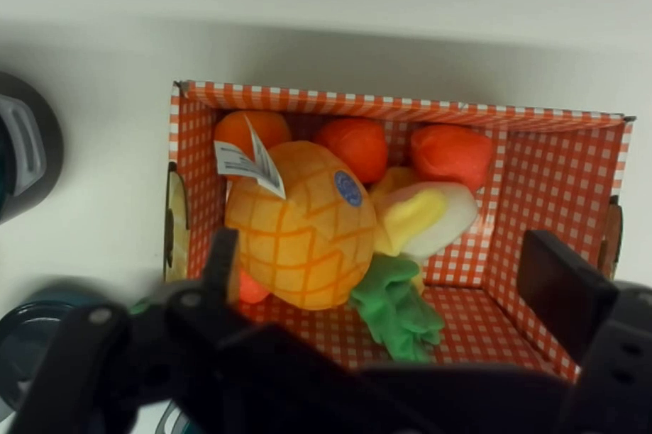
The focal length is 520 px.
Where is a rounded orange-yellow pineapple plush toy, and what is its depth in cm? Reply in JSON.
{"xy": [307, 232], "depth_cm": 27.2}
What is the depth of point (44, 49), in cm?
38.3
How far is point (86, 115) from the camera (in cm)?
39.4
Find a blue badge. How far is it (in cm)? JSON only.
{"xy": [348, 190], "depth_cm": 29.2}
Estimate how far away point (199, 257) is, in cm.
35.9
